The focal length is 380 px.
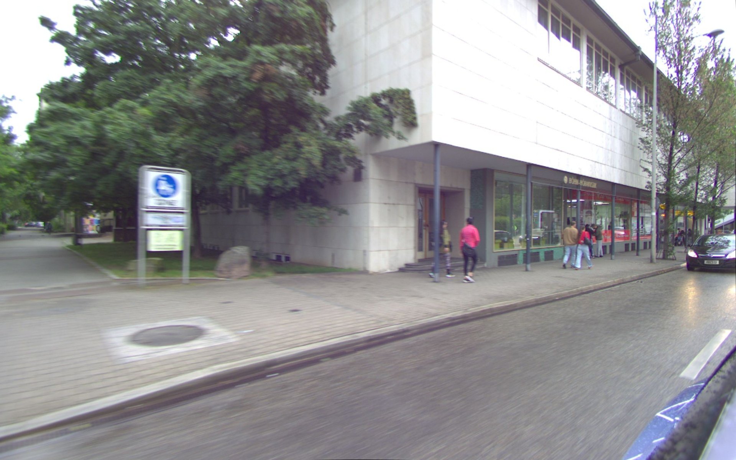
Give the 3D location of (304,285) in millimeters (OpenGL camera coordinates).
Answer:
(-1287, -1254, -8302)

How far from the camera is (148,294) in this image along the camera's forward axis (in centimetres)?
714

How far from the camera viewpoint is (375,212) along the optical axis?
11.5m

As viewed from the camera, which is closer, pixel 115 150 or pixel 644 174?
pixel 115 150

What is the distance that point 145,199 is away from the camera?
752 cm

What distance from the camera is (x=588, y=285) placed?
32.4 ft

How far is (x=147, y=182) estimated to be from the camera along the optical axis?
7.71 m

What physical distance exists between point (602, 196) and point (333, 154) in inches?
714

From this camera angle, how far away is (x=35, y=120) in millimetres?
11004

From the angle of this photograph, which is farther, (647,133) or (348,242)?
(647,133)

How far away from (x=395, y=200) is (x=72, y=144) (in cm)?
1116

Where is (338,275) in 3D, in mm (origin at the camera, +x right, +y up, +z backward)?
(-650, -1296, -10178)

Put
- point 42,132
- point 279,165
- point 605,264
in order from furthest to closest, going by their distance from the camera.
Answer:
point 605,264
point 42,132
point 279,165

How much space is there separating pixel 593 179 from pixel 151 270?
740 inches

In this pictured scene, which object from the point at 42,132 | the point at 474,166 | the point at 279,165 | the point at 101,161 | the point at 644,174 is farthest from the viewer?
the point at 644,174

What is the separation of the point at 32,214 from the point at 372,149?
79.0 meters

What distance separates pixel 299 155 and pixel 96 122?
21.0 feet

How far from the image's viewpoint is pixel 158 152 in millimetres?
10708

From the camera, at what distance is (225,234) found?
20.5 metres

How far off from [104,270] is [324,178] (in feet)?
21.4

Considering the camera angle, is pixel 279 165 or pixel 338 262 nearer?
pixel 279 165

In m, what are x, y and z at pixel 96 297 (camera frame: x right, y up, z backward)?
(-4.74, -1.22, -6.75)

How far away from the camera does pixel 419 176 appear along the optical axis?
1278 cm
